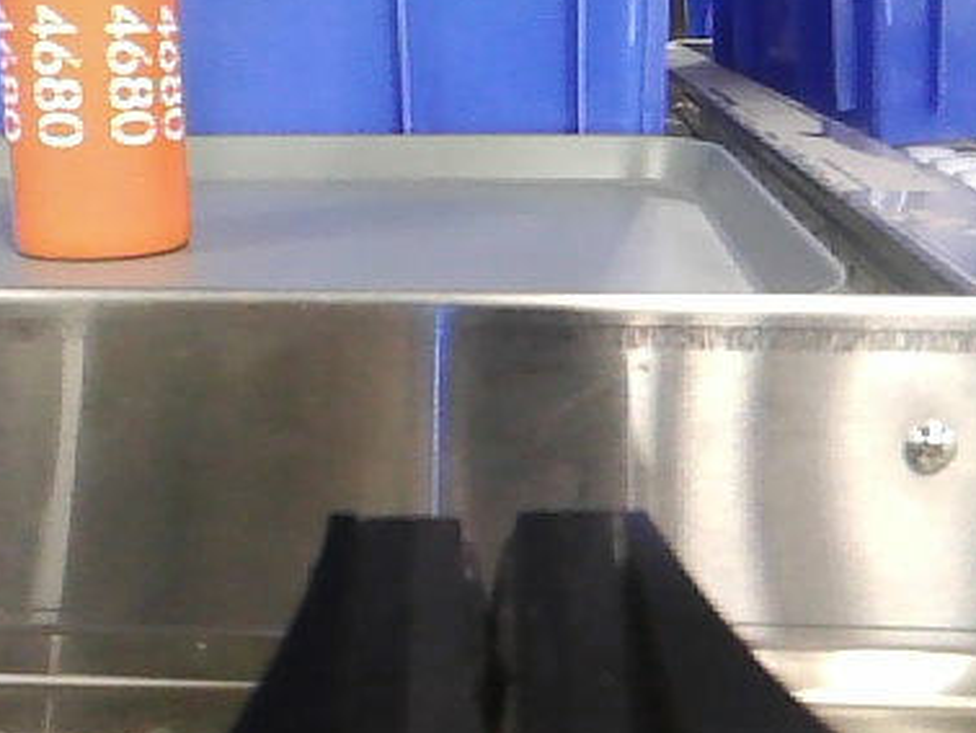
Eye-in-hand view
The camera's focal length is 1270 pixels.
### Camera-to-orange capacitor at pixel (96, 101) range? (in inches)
Roughly 12.9 inches.

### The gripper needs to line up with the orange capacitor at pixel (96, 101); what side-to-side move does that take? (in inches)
Left by 3.7 inches.

